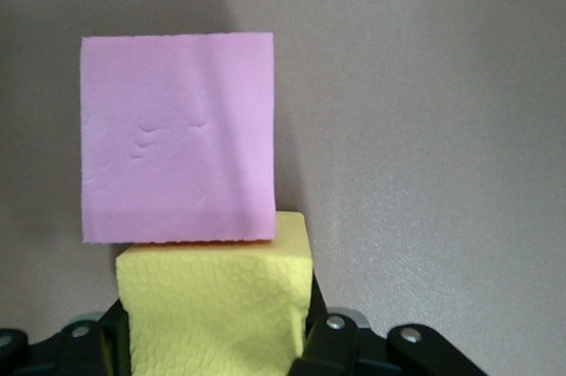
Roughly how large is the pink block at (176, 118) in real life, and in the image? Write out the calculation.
Actual size ≈ 6.4 cm
Opposite edges: (176, 35), (178, 240)
Size in pixels = √((178 - 176)² + (240 - 35)²) = 205 px
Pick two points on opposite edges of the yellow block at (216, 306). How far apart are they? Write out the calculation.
Actual size ≈ 5.5 cm
Opposite edges: (129, 316), (310, 296)
Size in pixels = √((310 - 129)² + (316 - 296)²) = 182 px
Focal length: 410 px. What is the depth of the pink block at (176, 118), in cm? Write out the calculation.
Distance from the camera = focal length × actual size / size in pixels = 410 × 6.4 / 205 = 12.8 cm
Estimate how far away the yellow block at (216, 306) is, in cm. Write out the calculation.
Distance from the camera = focal length × actual size / size in pixels = 410 × 5.5 / 182 = 12.4 cm
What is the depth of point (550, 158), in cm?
18.2
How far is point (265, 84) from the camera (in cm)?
12.5
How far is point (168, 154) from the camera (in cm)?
12.6
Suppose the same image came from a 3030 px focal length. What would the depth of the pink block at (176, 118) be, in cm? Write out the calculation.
Distance from the camera = focal length × actual size / size in pixels = 3030 × 6.4 / 205 = 94.6 cm
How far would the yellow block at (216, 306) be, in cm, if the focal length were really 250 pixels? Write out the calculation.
Distance from the camera = focal length × actual size / size in pixels = 250 × 5.5 / 182 = 7.6 cm
